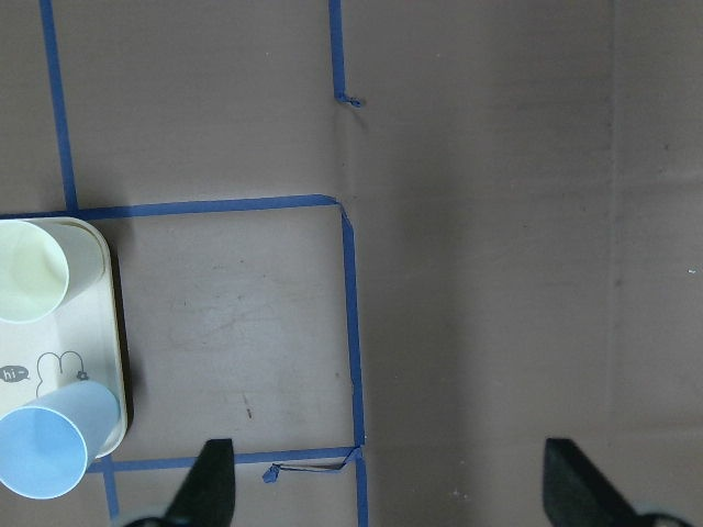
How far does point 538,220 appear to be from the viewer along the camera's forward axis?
0.46 meters

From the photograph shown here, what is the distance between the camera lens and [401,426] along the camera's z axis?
485mm

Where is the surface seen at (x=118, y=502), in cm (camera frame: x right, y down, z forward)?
(-22.8, 22.9, 49.1)

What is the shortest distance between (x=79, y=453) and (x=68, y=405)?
63 millimetres

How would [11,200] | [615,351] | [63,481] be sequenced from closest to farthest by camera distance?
[63,481], [11,200], [615,351]

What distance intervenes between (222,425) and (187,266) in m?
0.15

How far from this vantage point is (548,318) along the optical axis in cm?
47.3

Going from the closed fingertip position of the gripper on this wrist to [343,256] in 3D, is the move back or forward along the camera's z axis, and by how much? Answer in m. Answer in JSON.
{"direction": "forward", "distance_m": 0.300}

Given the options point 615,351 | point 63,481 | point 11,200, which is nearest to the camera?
point 63,481

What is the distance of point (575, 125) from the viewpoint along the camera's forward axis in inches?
17.64

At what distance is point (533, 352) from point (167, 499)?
1.237 ft

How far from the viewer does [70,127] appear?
0.44 m

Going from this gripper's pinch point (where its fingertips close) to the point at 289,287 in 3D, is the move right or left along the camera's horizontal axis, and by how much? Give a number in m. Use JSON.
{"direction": "left", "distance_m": 0.071}

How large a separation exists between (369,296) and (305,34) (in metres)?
0.23

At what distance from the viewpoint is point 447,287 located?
0.47m

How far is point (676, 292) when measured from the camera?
47.3cm

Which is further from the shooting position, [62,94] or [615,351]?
[615,351]

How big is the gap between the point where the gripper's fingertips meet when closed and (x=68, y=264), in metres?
0.32

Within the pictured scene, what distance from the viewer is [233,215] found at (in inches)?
17.83

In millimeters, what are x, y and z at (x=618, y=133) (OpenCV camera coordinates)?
(234, -117, 450)

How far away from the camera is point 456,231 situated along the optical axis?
1.506 ft

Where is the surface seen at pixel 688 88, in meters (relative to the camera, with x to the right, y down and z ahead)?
(0.294, -0.156, 0.446)

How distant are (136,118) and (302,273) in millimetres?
196

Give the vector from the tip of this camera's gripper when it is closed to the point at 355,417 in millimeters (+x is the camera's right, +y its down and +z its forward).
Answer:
(-11, 87, 323)

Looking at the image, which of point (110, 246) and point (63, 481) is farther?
point (110, 246)

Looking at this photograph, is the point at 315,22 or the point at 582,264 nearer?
the point at 315,22

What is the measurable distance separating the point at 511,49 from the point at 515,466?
38.5cm
